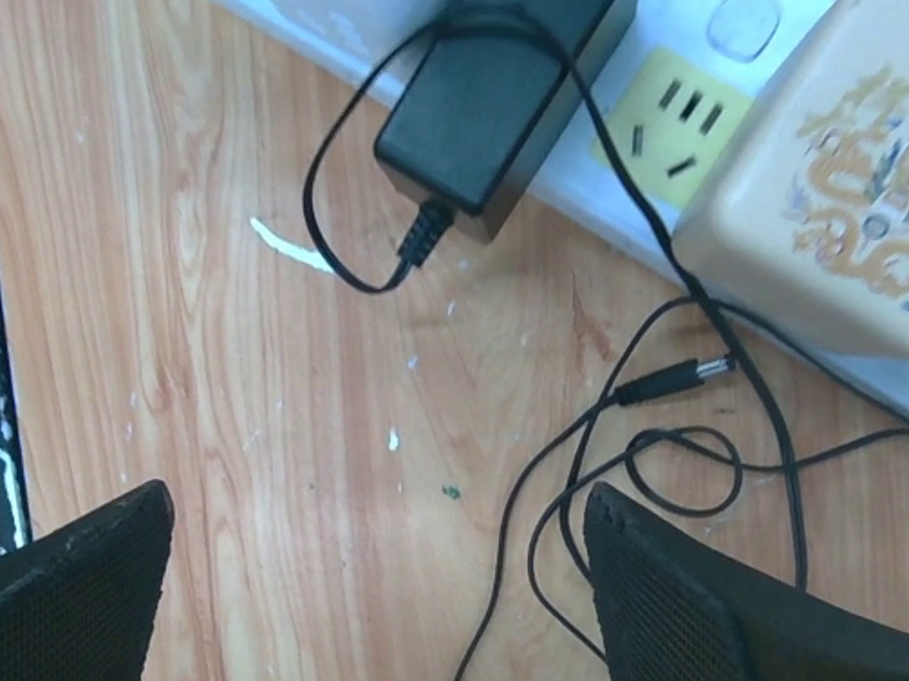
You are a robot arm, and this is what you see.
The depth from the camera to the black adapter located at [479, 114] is 0.17 m.
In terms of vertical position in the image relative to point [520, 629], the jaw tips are further up.
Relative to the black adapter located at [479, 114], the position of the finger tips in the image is lower.
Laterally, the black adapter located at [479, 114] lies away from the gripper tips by 0.02 m right.
